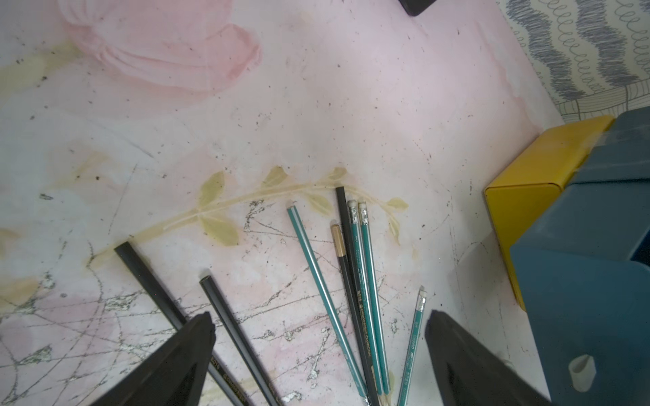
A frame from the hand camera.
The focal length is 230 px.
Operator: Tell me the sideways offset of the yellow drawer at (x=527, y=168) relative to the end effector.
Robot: Right by 25.8 centimetres.
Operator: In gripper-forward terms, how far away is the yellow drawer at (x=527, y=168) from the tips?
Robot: 20.5 centimetres.
